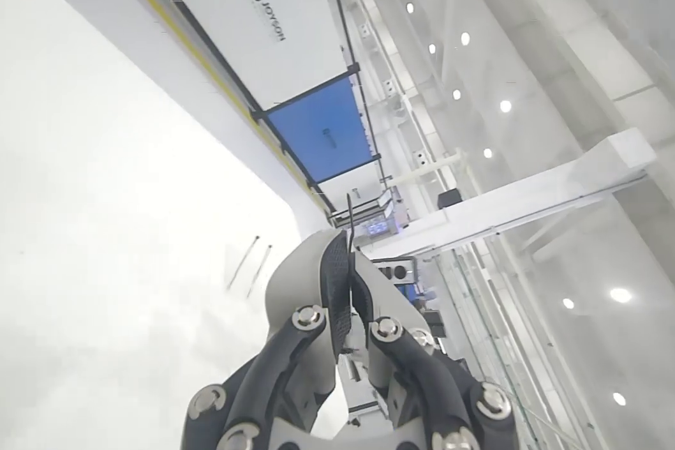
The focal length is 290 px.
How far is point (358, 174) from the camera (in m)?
3.146
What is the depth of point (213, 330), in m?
0.354
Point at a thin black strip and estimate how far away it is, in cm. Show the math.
Pixel: (354, 68)
Opposite edges: (268, 114), (359, 66)
Span in pixels = √((359 - 268)² + (114 - 66)²) = 103 px
Physical span ≈ 82.6 cm
Distance = focal length × physical span / span in pixels = 290 × 82.6 / 103 = 232.6 cm
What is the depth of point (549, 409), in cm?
488.8
